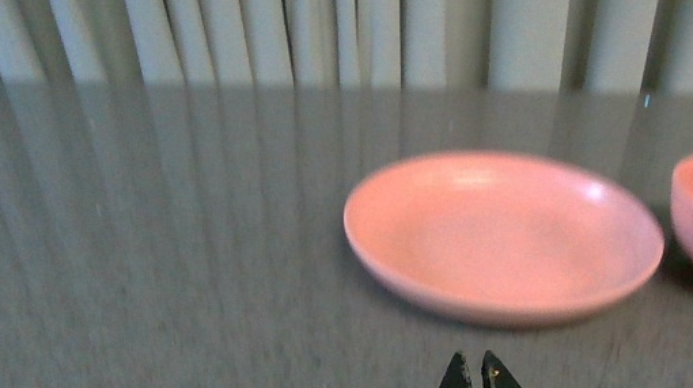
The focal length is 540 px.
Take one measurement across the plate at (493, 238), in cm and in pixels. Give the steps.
Real size ≈ 18.4 cm
Opposite edges: (344, 216), (658, 261)
Apparent size = √((658 - 344)² + (261 - 216)²) = 317 px
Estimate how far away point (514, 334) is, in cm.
28.4
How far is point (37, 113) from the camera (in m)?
0.604
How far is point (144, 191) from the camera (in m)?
0.431
